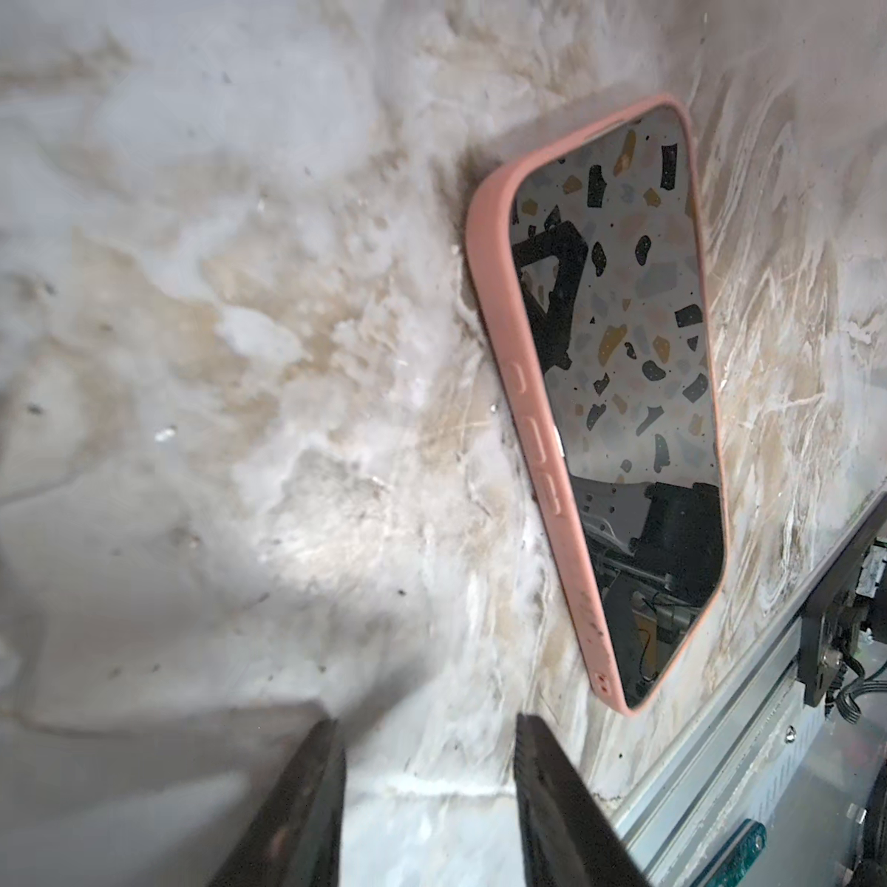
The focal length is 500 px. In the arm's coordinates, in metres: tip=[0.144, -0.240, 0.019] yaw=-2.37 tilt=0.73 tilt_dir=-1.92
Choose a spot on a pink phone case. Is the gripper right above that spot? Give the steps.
Pink phone case: at (531, 453)
Spot straight below the gripper: (384, 718)
Error right in the image ~ 0.037 m
Error up in the image ~ 0.049 m
Image right, in the arm's axes = (cos(yaw), sin(yaw)) = (cos(-2.37), sin(-2.37)) = (-0.717, -0.697)
Image up, in the arm's axes = (-sin(yaw), cos(yaw)) = (0.697, -0.717)
Move = error right * image right + error up * image up = 0.037 * (-0.717, -0.697) + 0.049 * (0.697, -0.717) = (0.008, -0.061) m
Goal = tip + move = (0.144, -0.240) + (0.008, -0.061) = (0.152, -0.301) m
Length of the move = sqrt(0.008**2 + (-0.061)**2) = 0.062 m
Lined up (within 0.02 m)? 0.062 >= 0.02, so no
